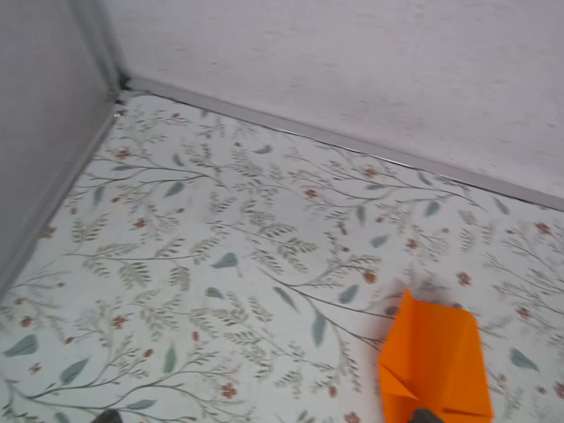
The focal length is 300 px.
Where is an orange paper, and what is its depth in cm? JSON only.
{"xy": [431, 361], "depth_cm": 30.4}
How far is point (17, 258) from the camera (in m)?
0.352
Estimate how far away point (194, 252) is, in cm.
36.3
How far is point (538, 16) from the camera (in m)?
0.298
